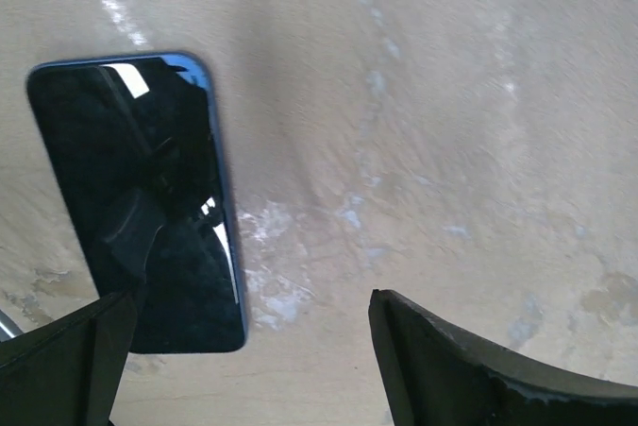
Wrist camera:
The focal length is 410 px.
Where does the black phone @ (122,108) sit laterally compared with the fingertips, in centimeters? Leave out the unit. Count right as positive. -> -5.0
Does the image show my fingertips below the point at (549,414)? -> no
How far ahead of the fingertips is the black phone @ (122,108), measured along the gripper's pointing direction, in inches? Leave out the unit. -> 2.2
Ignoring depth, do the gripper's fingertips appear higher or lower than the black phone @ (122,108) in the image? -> lower
